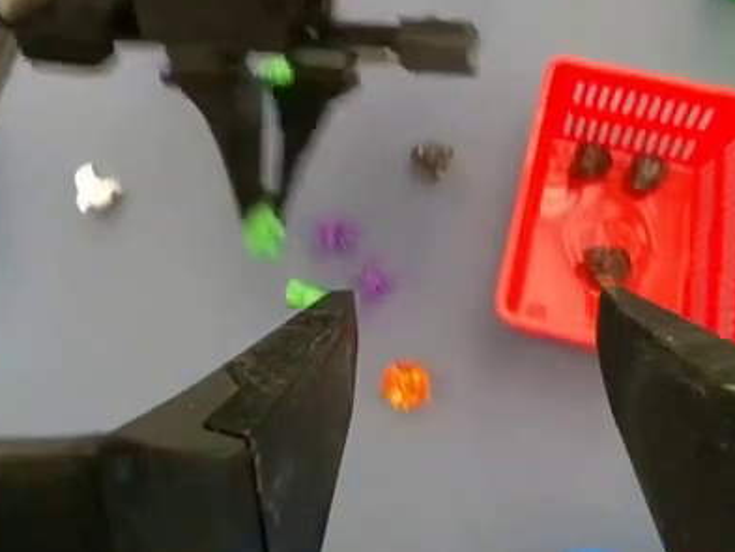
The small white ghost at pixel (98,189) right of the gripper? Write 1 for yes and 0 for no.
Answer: 0
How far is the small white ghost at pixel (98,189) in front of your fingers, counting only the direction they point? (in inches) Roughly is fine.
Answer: 9 inches.
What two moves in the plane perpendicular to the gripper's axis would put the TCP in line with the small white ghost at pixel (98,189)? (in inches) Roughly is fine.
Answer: Left: 8 inches, down: 2 inches.
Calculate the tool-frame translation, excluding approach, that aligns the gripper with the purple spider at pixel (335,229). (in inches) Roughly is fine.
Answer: Left: 2 inches, down: 3 inches.
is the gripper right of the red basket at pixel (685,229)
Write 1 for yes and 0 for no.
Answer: 0
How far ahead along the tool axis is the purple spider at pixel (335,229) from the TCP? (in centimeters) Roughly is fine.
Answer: 23 centimeters.
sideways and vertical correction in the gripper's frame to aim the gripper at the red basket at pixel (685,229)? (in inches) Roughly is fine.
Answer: Right: 6 inches, down: 3 inches.
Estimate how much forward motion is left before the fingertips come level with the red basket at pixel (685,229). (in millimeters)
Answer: 223 millimeters.
